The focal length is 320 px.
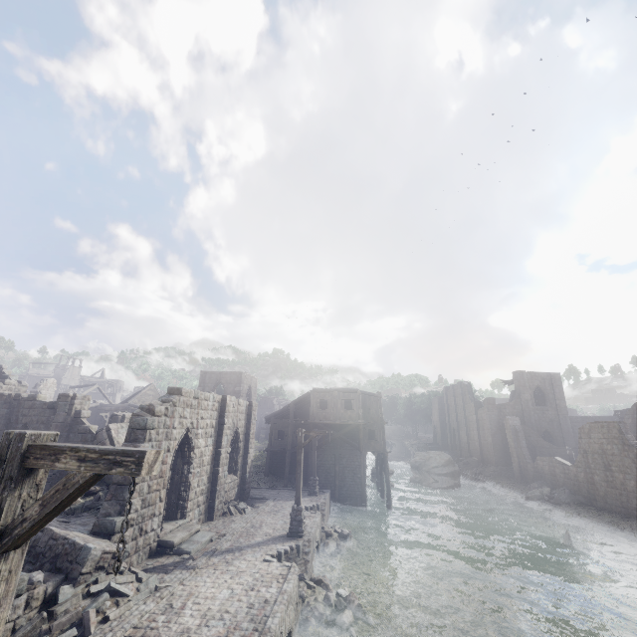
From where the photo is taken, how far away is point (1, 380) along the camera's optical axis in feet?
84.1

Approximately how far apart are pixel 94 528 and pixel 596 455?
3580 centimetres

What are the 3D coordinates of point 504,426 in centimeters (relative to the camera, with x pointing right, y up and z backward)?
(2588, -1506, -4441)

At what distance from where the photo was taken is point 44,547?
9453mm

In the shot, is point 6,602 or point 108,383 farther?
point 108,383

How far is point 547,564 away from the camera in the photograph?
18156 millimetres

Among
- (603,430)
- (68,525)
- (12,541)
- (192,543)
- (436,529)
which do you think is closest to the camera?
(12,541)

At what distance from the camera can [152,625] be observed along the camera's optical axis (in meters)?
8.21

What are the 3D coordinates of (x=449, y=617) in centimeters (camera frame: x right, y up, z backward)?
(513, -1173, -1249)

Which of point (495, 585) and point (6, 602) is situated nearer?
point (6, 602)

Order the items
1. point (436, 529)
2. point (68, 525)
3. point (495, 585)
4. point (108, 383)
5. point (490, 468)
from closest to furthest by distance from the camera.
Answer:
1. point (68, 525)
2. point (495, 585)
3. point (436, 529)
4. point (490, 468)
5. point (108, 383)

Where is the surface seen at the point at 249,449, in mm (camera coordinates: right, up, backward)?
(-5009, -9477, -23062)

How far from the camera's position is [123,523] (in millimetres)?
2436

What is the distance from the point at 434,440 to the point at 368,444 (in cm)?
4863

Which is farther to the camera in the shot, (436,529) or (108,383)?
(108,383)

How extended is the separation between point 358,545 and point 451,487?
2606 centimetres

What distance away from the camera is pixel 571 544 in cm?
2116

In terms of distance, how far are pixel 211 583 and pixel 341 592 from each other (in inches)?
217

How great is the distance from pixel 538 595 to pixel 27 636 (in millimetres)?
18896

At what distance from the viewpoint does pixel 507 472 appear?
41.2 metres

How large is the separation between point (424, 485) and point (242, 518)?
31.1 meters

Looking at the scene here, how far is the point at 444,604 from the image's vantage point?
44.2 feet

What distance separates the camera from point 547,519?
2631cm
